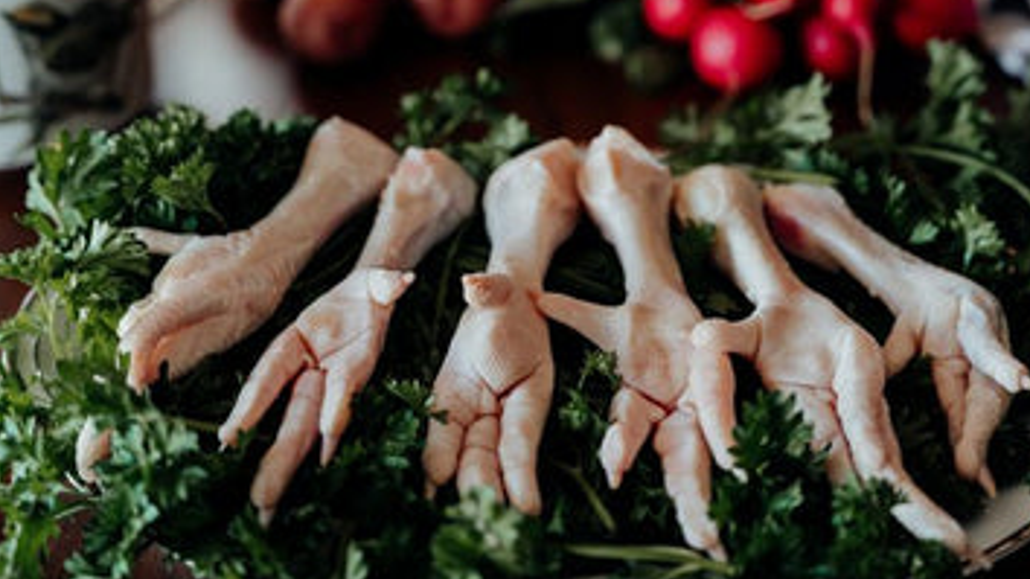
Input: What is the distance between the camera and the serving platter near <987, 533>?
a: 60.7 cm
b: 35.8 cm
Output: a
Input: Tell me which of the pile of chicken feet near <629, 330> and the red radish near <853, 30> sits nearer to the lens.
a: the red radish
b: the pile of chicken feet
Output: b
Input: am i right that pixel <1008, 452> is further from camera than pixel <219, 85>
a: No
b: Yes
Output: a
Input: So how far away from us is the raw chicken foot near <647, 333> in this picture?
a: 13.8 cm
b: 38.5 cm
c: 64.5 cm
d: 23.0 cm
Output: c
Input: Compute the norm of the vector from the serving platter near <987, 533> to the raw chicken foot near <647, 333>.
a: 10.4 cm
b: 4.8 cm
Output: a
